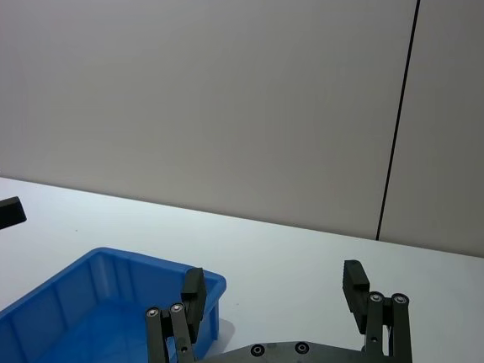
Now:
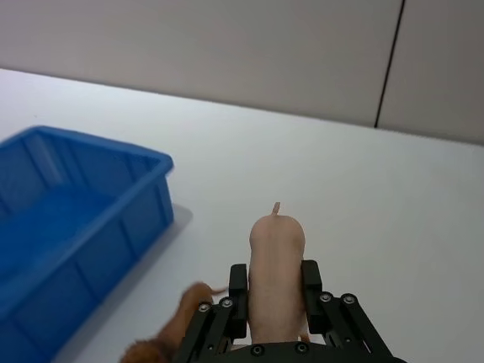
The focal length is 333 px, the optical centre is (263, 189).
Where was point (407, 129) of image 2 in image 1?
[405, 240]
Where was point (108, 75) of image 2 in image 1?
[136, 191]
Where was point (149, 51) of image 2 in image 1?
[178, 173]
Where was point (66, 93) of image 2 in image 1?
[98, 206]
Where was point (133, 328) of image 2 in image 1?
out of view
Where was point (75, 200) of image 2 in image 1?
[125, 315]
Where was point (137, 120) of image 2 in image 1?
[168, 233]
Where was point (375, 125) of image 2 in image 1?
[377, 238]
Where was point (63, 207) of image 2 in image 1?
[115, 322]
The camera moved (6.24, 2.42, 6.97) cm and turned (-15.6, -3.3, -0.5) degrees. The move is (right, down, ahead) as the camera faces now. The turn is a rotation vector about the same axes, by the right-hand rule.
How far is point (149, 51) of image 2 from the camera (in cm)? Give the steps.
In image 1: (178, 173)
Lens distortion: small
With the camera's turn undone = (178, 173) rotated by (15.6, 3.3, 0.5) degrees = (195, 79)
Shift in x = 195 - 149 = 46 px
Pixels from centre = 195 - 263 = -68 px
Depth = (focal length * move right - pixels from centre * move ahead) / shift = (333 * 6.24 - (-68) * 6.97) / 46 = (2077.92 - (-473.96)) / 46 = 2551.88 / 46 = 55.5 cm
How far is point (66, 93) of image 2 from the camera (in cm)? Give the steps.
In image 1: (98, 206)
Lens distortion: small
With the camera's turn undone = (98, 206) rotated by (15.6, 3.3, 0.5) degrees = (118, 113)
Shift in x = 118 - 66 = 52 px
Pixels from centre = 118 - 263 = -145 px
Depth = (focal length * move right - pixels from centre * move ahead) / shift = (333 * 6.24 - (-145) * 6.97) / 52 = (2077.92 - (-1010.65)) / 52 = 3088.57 / 52 = 59.4 cm
